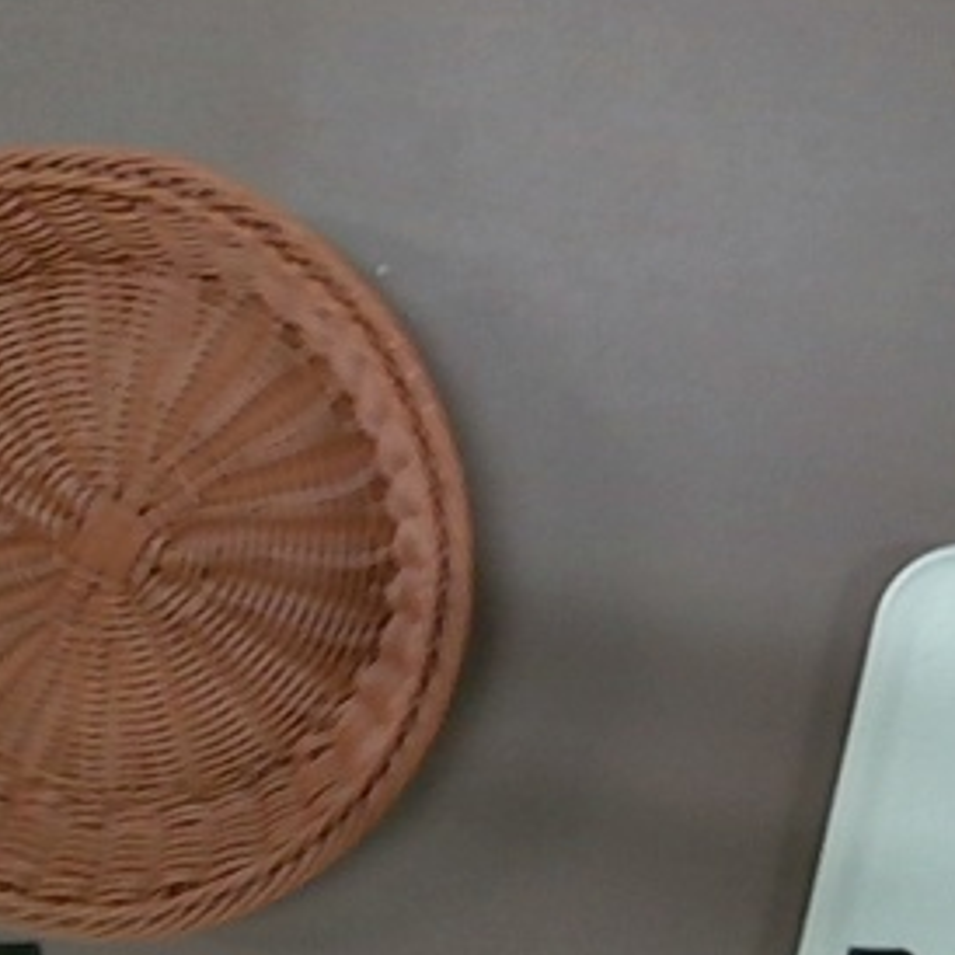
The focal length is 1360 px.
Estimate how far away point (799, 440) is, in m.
0.52
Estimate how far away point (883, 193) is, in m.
0.51
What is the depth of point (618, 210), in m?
0.52
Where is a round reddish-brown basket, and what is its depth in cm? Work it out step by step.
Pixel: (85, 514)
Edge pixels: (88, 151), (88, 935)
Apparent span = 935 - 151 = 784 px
True span ≈ 28.8 cm
Distance = focal length × true span / apparent span = 1360 × 28.8 / 784 = 50.0 cm
